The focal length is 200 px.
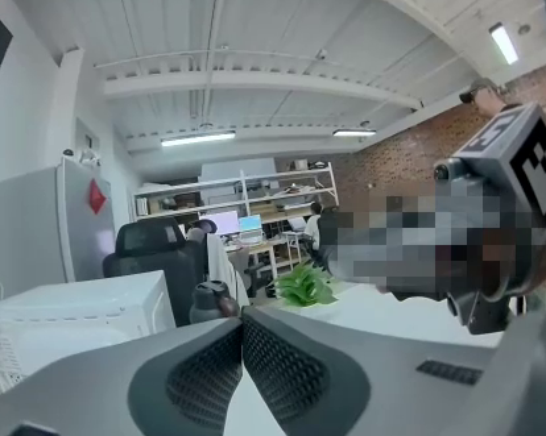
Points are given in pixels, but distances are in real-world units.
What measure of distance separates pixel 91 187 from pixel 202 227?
985 millimetres

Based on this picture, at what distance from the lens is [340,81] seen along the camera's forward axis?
2636 mm

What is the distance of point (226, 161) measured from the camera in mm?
4073

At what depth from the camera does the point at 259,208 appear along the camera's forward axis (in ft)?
12.68

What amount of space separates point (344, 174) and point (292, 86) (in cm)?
350.0

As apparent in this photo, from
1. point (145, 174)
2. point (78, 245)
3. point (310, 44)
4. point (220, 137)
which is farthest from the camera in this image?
point (145, 174)

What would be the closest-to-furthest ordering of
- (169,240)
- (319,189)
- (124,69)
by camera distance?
(169,240) → (124,69) → (319,189)

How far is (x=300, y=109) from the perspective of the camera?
342.1cm

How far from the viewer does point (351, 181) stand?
213.66 inches

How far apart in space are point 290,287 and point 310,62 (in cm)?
274.3

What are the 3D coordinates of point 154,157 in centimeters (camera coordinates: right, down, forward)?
(-235.3, -123.2, 343.7)

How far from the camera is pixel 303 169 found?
4506 millimetres

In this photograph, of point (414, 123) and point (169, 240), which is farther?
point (414, 123)

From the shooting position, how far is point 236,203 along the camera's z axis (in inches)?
141.10

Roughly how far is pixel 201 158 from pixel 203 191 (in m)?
0.68

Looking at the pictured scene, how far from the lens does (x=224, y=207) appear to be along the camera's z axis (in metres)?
3.54

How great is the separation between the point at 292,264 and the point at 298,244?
47.5 cm

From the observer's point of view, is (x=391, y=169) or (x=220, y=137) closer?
(x=220, y=137)

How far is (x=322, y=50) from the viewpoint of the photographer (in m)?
1.94

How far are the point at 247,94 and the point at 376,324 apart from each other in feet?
10.08

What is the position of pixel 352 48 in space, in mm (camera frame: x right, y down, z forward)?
(1067, -2065, 1942)

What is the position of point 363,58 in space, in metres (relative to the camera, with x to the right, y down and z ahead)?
(1.292, -2.100, 2.149)

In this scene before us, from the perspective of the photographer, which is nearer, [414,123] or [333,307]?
[333,307]
